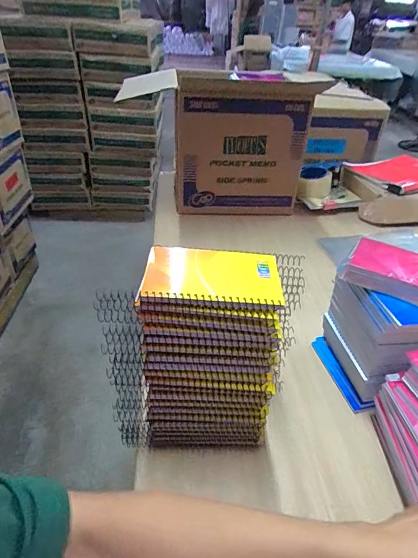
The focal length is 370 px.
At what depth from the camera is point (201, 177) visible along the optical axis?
37.99 inches

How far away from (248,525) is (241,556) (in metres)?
0.02

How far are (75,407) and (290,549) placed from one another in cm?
160.6

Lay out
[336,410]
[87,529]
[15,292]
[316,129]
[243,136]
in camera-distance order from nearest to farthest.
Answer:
[87,529] < [336,410] < [243,136] < [316,129] < [15,292]

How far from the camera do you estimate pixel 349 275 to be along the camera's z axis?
0.49 meters

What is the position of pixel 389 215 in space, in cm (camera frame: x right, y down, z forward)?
(52.4, -18.3, 106.4)

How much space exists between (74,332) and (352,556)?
6.519ft

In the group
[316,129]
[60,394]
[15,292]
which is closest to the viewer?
[316,129]

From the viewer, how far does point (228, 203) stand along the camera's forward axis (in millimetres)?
1022

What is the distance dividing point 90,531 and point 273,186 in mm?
895

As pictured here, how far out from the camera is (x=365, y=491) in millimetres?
443

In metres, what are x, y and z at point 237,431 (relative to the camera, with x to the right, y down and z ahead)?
(0.034, 0.186, 0.448)

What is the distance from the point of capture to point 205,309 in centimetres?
34.4

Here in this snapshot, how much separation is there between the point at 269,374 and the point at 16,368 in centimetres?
184.1

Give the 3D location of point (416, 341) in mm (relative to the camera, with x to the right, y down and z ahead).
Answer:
(267, 80, 473)

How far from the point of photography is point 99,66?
248.2cm

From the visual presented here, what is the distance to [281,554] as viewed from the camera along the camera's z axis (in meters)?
0.28

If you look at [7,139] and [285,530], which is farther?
[7,139]

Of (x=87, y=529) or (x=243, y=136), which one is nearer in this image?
(x=87, y=529)

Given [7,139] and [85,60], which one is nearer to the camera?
[7,139]

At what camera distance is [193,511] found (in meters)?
0.29

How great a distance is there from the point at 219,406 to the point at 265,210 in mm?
732

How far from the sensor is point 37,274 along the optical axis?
8.398 feet
